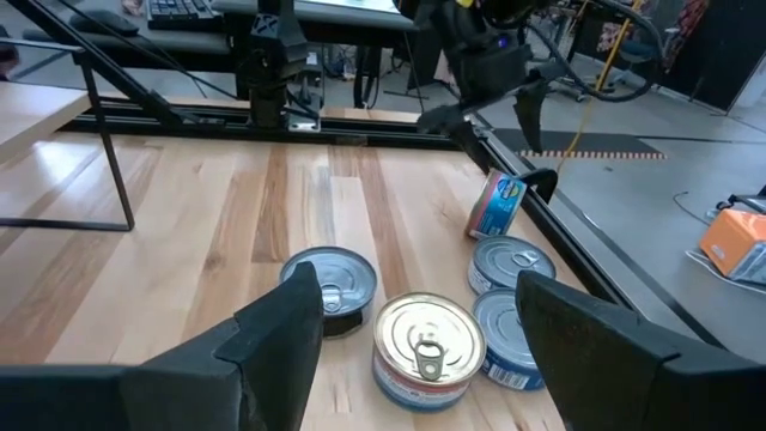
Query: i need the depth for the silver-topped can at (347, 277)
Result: ~34.9 cm.
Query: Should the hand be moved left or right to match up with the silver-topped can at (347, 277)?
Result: Left.
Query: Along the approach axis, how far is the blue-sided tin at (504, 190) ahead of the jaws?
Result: ~31.9 cm.
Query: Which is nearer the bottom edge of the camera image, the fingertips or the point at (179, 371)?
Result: The point at (179, 371).
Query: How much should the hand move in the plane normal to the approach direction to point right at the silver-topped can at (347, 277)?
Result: Left by 4.7 cm and down by 11.8 cm.
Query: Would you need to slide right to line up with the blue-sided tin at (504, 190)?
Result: Yep.
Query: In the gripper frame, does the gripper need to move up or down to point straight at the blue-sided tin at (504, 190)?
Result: Down.
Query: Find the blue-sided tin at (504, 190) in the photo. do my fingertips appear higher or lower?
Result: Lower.
